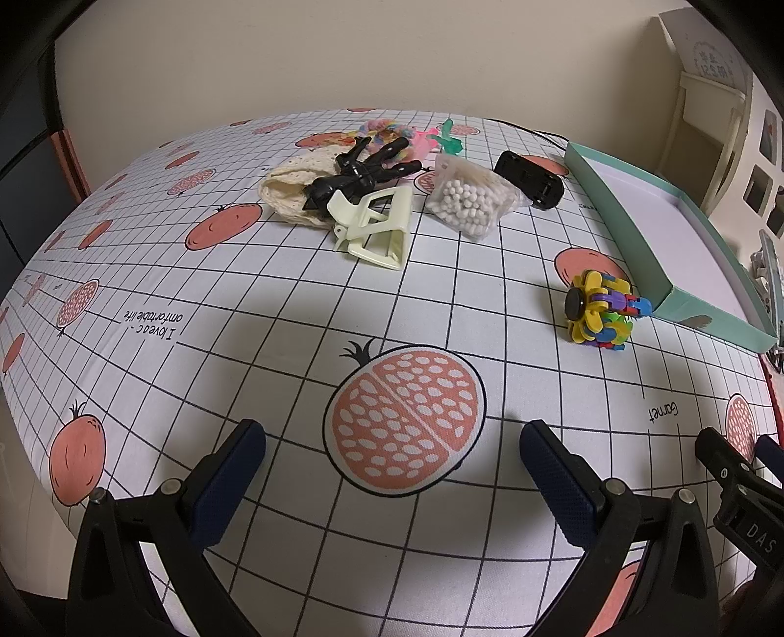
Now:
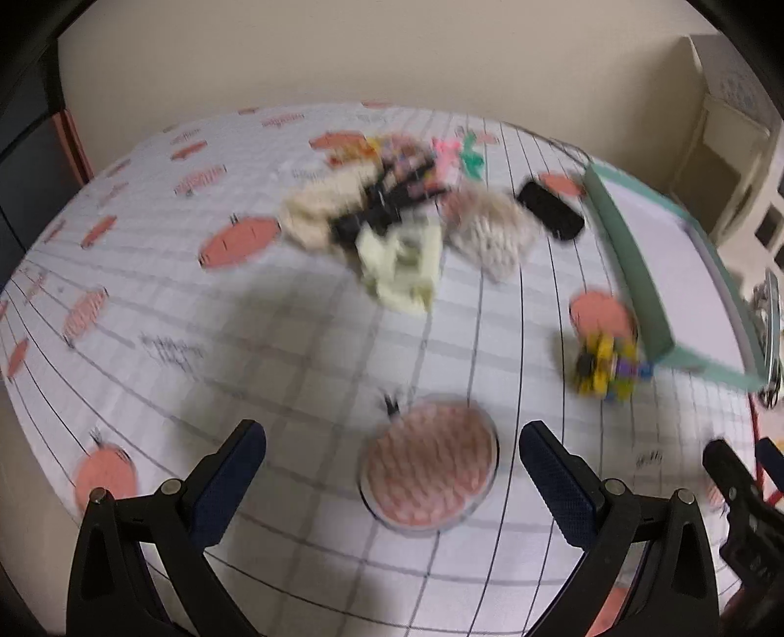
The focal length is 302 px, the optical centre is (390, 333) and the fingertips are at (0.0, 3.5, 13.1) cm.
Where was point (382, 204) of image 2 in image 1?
[357, 176]
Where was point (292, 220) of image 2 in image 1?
[270, 195]
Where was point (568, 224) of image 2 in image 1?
[547, 188]
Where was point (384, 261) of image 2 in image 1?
[356, 221]
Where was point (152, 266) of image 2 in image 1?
[142, 256]
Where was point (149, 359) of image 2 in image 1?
[132, 333]
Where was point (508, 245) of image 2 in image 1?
[483, 202]
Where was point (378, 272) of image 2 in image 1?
[349, 231]
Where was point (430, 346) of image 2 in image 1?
[406, 300]
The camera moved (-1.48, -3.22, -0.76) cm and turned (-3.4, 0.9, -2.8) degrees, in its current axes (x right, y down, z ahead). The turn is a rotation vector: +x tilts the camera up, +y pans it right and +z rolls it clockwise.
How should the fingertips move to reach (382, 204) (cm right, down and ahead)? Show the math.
Same point in image 1: (357, 176)
Lens distortion: too large to triangulate
Depth ≈ 17.7 cm
Right of the camera ≈ -0.5 cm
Down from the camera ≈ -8.1 cm
From the fingertips = (right, down, depth) − fingertips = (-0.5, -8.1, 17.7) − (0.0, 3.5, 13.1) = (-0.5, -11.6, 4.6) cm
Between the fingers? no
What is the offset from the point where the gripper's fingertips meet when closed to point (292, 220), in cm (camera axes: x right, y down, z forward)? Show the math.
Same point in image 1: (270, 195)
Lens distortion: too large to triangulate
Depth ≈ 18.0 cm
Right of the camera ≈ -6.4 cm
Down from the camera ≈ -7.4 cm
From the fingertips = (right, down, depth) − fingertips = (-6.4, -7.4, 18.0) − (0.0, 3.5, 13.1) = (-6.4, -10.9, 4.9) cm
Between the fingers? no
